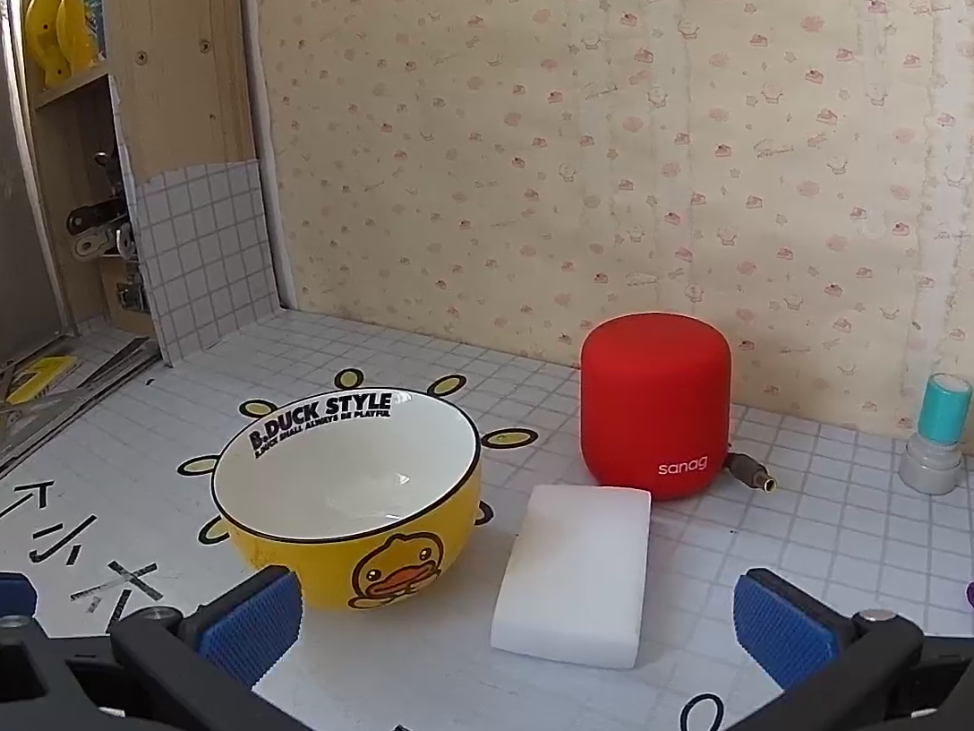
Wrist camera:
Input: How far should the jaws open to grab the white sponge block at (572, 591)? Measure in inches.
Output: 2.2
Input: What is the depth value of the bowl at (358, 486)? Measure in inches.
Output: 12.3
